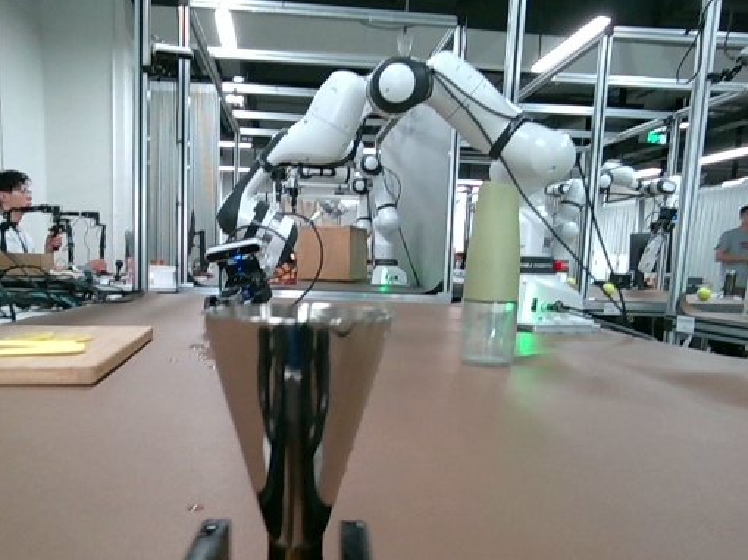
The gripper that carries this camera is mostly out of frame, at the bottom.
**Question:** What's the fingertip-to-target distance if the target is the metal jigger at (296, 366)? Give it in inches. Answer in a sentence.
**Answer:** The distance separating the metal jigger at (296, 366) from the fingertips is 2.8 in.

